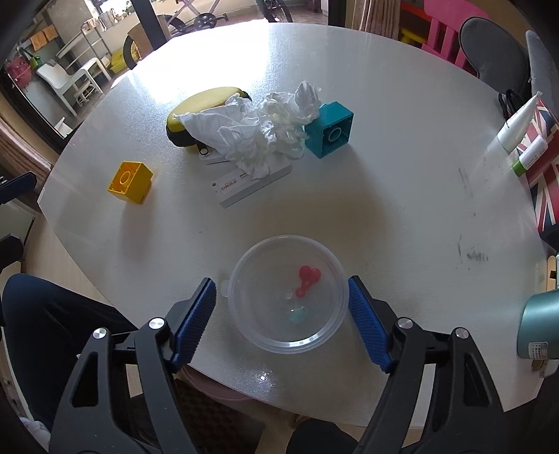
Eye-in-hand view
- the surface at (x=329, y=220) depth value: 0.138 m
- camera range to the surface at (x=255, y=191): 0.151 m
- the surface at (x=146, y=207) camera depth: 0.159 m
